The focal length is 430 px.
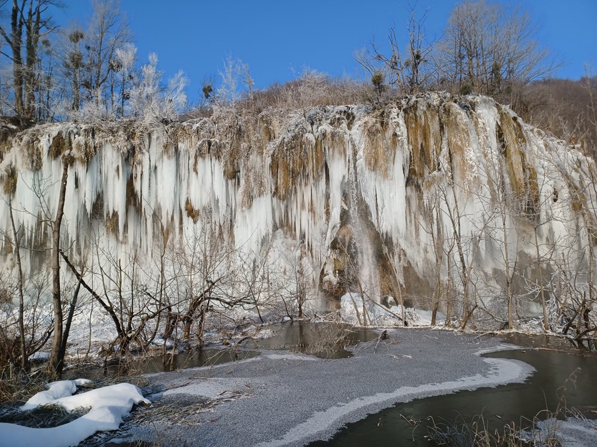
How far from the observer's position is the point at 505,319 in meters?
9.27

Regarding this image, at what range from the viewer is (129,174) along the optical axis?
14.6 meters

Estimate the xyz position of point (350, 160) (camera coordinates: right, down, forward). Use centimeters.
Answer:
(161, -194, 1330)

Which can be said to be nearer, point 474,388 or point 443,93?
point 474,388

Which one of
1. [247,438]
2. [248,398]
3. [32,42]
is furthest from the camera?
[32,42]

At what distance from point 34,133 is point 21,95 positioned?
3655mm

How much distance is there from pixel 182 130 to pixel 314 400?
12507mm

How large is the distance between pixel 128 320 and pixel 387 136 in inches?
367

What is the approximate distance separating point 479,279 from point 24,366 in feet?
32.9

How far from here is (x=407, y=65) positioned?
15953mm

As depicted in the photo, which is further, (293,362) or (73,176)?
(73,176)

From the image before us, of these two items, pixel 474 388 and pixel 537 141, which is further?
pixel 537 141

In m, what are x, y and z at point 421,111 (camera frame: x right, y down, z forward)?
(3.74, -3.41, 13.14)

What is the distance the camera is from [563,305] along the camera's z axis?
7.82 metres

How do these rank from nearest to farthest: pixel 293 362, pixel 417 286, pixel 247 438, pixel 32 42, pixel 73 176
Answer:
pixel 247 438, pixel 293 362, pixel 417 286, pixel 73 176, pixel 32 42

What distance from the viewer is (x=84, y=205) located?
14.0m

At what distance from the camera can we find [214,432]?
3.67 meters

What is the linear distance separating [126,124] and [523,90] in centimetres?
1563

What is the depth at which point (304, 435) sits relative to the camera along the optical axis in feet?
12.0

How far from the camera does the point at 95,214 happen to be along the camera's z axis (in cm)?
1402

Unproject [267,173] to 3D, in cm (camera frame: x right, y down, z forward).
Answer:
(-103, -166, 1423)

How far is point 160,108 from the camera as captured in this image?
16.7 metres

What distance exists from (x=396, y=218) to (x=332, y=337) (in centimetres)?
564
